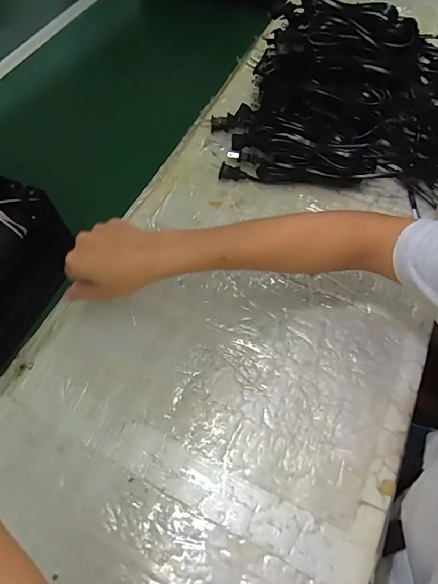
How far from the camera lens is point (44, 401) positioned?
46.3 cm

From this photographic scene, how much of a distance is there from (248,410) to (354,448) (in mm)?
113

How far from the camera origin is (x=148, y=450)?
441 millimetres

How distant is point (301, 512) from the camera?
0.413 metres

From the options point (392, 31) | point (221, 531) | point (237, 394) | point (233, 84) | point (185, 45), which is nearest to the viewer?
point (221, 531)

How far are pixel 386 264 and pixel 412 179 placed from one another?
0.241 metres

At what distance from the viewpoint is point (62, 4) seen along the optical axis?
1.105 meters

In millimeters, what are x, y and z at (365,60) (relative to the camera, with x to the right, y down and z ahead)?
(207, -329, 535)

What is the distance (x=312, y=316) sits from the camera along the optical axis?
0.499 m

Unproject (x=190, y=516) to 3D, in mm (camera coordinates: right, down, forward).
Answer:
(-27, 209, 416)

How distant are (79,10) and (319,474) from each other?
3.490ft

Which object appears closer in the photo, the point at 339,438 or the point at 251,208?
the point at 339,438

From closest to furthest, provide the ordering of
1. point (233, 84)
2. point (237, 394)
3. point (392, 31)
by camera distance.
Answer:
point (237, 394) < point (392, 31) < point (233, 84)

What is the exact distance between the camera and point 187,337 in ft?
1.603

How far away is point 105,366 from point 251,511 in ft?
0.699

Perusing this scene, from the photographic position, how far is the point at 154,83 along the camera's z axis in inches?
40.73

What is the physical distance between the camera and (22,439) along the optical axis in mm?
448

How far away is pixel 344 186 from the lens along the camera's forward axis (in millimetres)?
568

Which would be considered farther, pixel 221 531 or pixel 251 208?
pixel 251 208

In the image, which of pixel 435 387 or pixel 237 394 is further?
pixel 435 387

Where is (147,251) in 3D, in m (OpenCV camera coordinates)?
(-0.069, -0.042, 0.395)

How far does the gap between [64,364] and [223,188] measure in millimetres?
314

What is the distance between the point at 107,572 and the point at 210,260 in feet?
0.977
